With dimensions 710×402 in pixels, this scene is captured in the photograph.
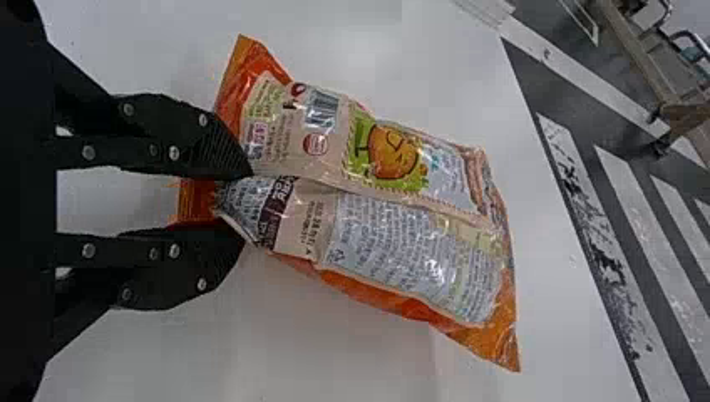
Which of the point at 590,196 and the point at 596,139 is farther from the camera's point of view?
the point at 596,139

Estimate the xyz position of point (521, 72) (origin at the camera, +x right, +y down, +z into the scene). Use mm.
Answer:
(1266, -997, 2848)

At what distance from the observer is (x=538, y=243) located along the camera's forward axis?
394mm

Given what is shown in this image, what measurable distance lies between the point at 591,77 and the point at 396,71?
447.1 centimetres

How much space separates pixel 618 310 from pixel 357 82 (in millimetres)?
2195

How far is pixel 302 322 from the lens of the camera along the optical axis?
218 mm

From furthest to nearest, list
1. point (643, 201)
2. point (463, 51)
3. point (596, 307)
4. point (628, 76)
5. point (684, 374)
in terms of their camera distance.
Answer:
1. point (628, 76)
2. point (643, 201)
3. point (684, 374)
4. point (463, 51)
5. point (596, 307)

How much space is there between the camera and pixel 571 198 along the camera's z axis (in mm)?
2255

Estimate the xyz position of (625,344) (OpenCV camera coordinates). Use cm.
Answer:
(132.0, 72.3, 179.7)

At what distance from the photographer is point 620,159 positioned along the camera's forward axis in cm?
311.9

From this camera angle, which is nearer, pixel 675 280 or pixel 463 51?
pixel 463 51

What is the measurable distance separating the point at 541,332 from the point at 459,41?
0.426 m

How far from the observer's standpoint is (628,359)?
175.6cm

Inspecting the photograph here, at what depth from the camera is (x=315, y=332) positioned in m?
0.219

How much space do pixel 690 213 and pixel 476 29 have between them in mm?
4163

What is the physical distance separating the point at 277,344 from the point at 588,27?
257.75 inches

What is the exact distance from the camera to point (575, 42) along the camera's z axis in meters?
4.333

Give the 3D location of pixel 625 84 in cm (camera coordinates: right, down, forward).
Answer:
(345.2, -149.9, 470.0)

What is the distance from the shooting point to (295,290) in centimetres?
22.7

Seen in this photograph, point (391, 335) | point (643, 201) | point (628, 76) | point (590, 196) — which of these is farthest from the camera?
point (628, 76)

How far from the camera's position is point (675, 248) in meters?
2.809

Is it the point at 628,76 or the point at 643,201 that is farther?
the point at 628,76

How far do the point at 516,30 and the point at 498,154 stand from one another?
3461 millimetres
